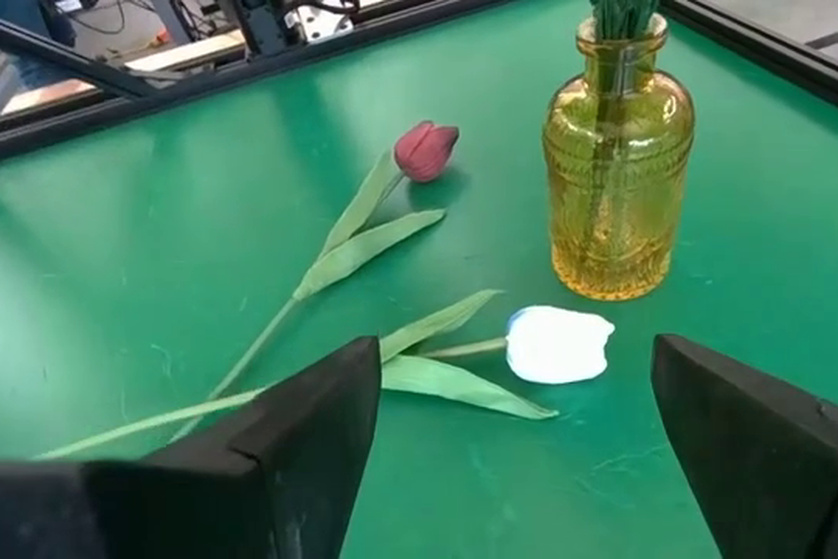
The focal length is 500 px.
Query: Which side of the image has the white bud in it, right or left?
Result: right
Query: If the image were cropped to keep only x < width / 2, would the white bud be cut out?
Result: yes
